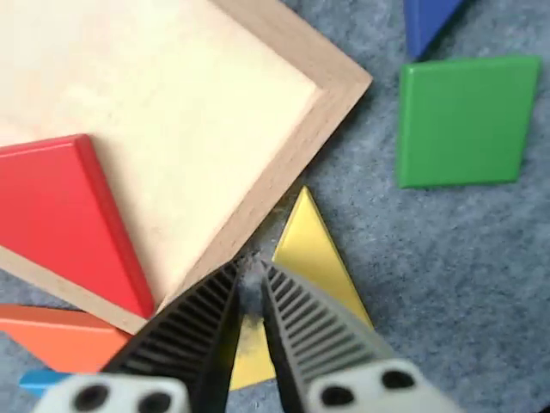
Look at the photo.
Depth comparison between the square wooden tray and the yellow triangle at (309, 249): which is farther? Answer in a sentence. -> The yellow triangle lies farther out.
